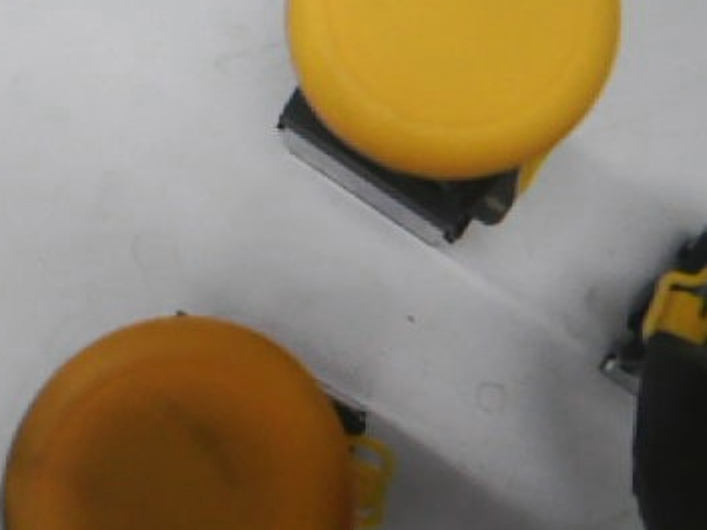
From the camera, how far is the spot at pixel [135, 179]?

Somewhere near 0.183 metres.

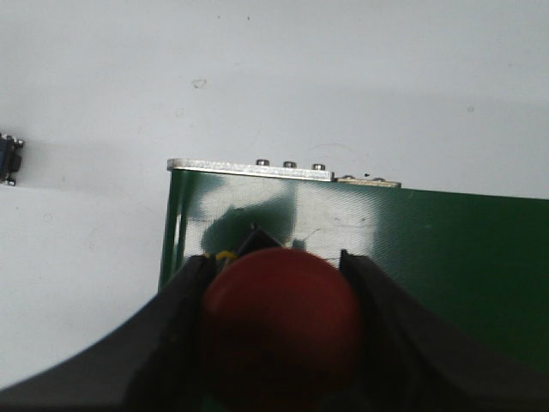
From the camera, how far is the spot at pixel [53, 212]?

Somewhere near 0.264 metres.

